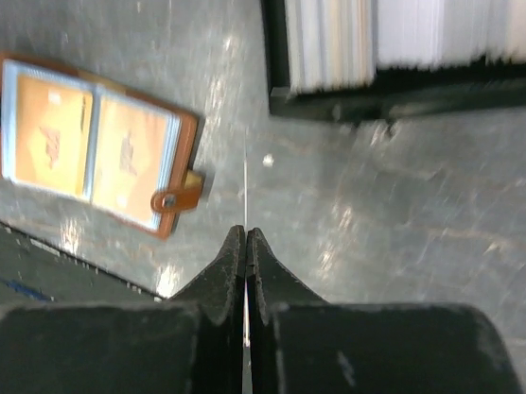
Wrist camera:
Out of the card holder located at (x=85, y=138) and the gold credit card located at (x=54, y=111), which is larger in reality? the card holder
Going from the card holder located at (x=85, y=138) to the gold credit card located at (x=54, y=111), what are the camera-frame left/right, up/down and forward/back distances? left 20 mm, up 19 mm, back 6 mm
